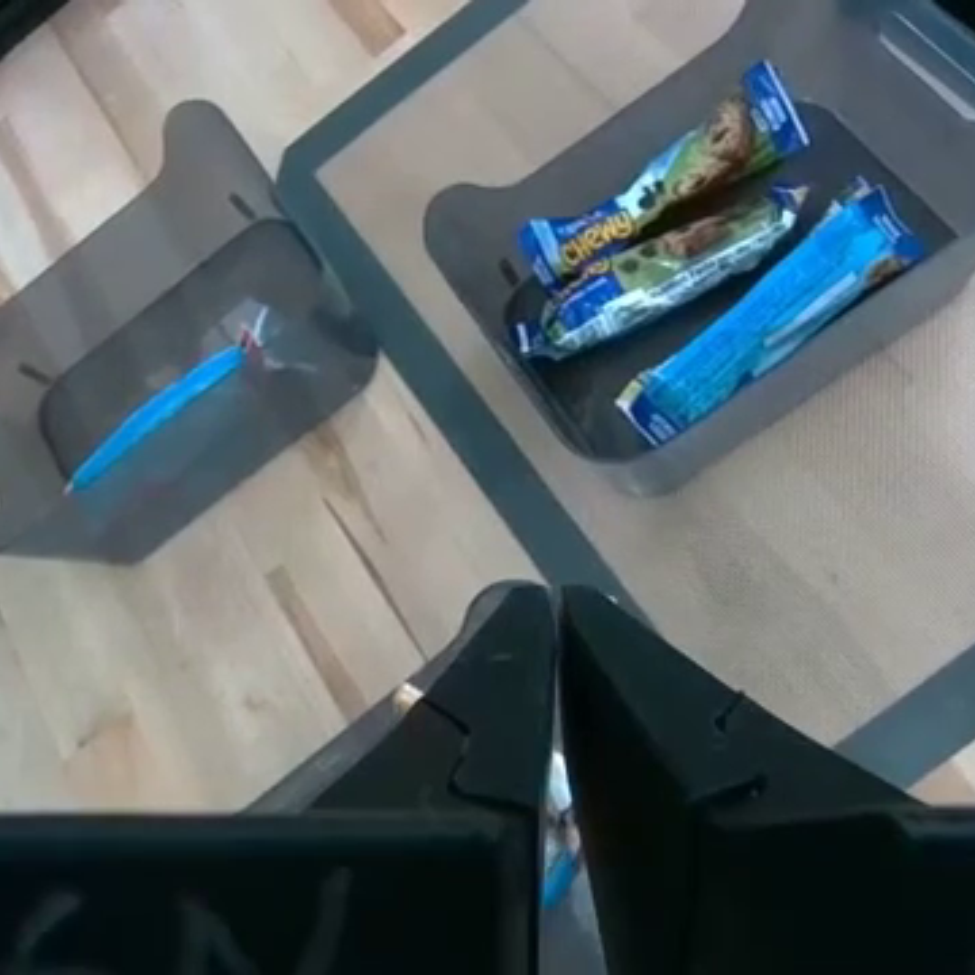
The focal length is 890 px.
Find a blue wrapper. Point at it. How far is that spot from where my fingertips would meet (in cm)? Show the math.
Where the fingertips would meet: at (572, 631), depth ≈ 10.9 cm
Blue wrapper: at (859, 247), depth ≈ 35.3 cm
Forward = object depth - fingertip depth = 35.3 - 10.9 = 24.4 cm
Right of the fingertips ≈ 13.9 cm
Down from the fingertips ≈ -11.2 cm
Distance = sqrt(forward^2 + right^2 + down^2) = sqrt(24.4^2 + 13.9^2 + (-11.2)^2) = 30.2 cm
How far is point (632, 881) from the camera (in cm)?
7.7
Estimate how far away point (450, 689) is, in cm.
7.7
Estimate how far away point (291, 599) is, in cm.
40.6
